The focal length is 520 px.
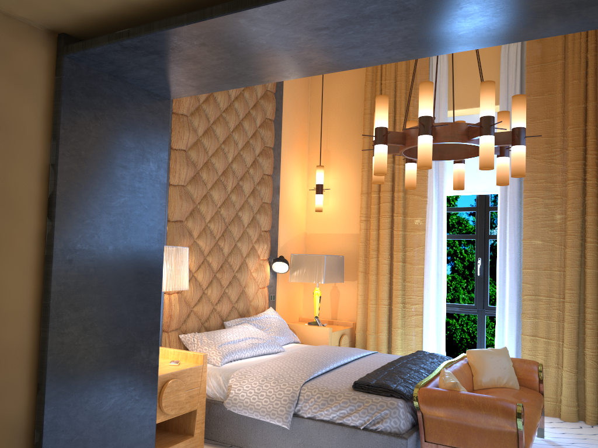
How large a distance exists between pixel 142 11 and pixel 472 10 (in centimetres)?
109

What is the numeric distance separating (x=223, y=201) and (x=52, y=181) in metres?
2.82

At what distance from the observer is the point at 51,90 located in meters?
1.97

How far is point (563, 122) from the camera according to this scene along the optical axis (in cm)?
482

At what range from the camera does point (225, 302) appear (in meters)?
4.73

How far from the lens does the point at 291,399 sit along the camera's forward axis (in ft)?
11.2

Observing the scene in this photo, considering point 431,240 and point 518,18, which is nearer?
point 518,18

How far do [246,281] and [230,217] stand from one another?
658 mm

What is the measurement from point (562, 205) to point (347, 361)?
2505mm

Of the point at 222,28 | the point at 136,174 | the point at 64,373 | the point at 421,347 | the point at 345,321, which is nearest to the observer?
the point at 222,28

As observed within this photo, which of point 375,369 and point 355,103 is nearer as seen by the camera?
point 375,369

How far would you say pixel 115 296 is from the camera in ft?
7.17

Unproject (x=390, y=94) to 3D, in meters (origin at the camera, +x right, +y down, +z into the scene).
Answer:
(0.99, -1.52, 5.61)

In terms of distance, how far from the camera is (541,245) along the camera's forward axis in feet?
15.9

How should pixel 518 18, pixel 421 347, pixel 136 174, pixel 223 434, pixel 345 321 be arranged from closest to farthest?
1. pixel 518 18
2. pixel 136 174
3. pixel 223 434
4. pixel 421 347
5. pixel 345 321

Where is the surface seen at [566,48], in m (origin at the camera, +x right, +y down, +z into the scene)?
(2.50, -1.75, 4.84)

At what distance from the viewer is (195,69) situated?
2.06m

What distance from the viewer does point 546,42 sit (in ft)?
16.2

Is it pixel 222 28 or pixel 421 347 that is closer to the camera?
pixel 222 28

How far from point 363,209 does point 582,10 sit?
4.22 m

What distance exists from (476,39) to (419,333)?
161 inches

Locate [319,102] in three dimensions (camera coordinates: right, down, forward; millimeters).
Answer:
(244, -1606, 6270)

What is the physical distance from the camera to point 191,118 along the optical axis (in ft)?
14.3
